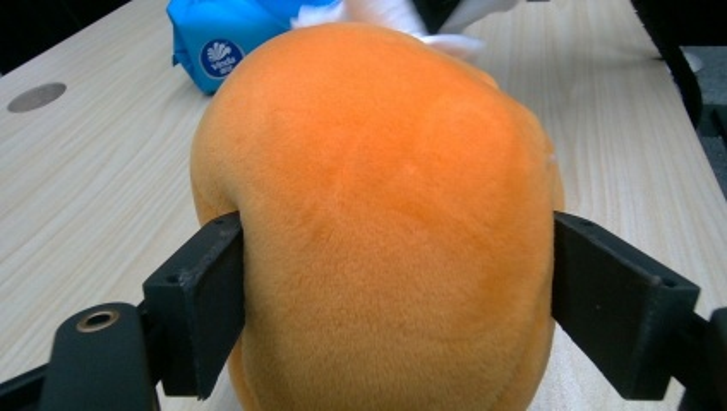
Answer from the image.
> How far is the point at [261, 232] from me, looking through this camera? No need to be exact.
Approximately 3 in.
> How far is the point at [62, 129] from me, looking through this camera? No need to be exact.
Approximately 12 in.
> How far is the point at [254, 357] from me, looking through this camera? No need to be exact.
Approximately 3 in.
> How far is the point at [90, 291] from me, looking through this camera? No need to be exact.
Approximately 7 in.
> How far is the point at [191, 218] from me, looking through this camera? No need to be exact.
Approximately 9 in.
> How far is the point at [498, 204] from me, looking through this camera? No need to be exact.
Approximately 3 in.
